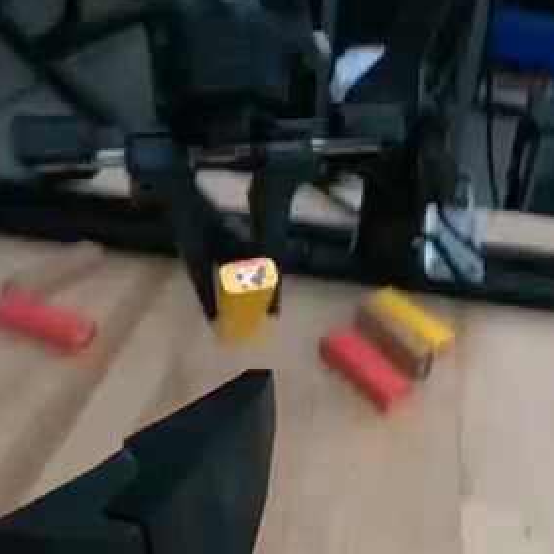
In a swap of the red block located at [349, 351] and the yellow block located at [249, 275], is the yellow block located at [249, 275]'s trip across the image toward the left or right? right
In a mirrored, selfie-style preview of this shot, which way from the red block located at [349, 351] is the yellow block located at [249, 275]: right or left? right
